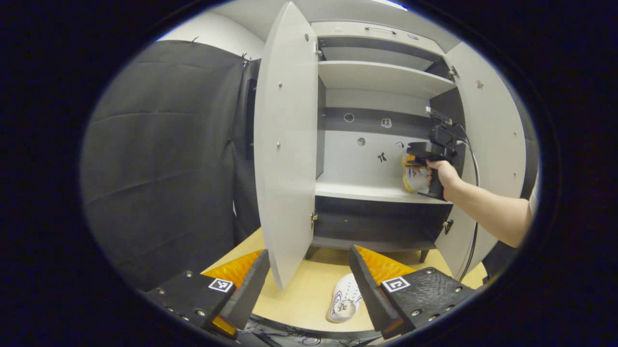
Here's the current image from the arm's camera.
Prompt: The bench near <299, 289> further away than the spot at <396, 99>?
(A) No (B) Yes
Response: (A)

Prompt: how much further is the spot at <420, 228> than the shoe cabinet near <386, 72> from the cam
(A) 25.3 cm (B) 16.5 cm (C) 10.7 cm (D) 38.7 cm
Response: (C)

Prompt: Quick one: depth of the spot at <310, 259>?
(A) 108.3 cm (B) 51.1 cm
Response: (B)

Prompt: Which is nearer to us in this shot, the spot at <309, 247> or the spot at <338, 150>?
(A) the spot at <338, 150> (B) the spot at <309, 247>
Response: (B)

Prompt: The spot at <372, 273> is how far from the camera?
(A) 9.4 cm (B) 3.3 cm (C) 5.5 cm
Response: (A)

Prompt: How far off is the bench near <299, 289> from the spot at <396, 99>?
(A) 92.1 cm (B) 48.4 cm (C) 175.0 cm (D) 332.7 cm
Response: (A)

